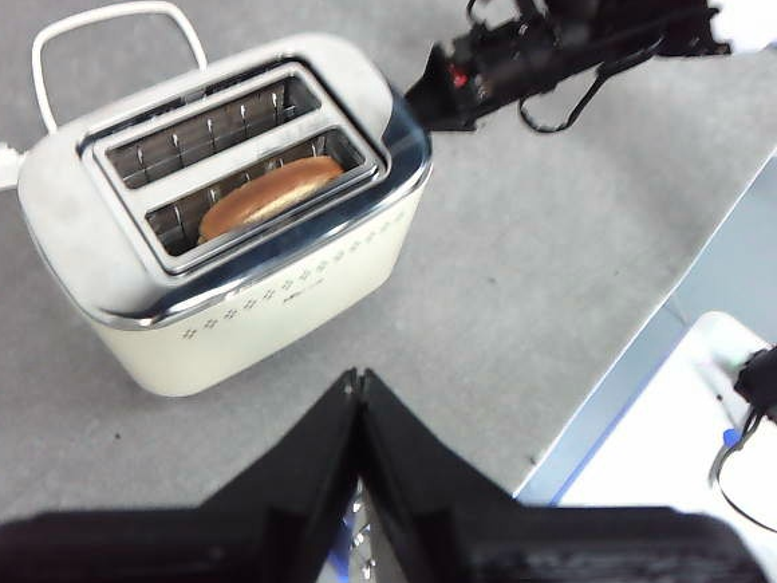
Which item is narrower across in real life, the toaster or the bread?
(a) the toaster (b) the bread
b
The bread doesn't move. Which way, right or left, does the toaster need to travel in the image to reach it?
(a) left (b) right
b
